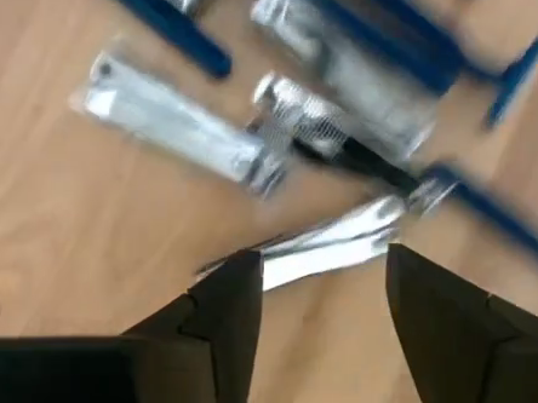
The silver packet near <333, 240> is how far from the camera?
149 millimeters
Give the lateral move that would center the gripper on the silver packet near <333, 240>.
8 millimeters right
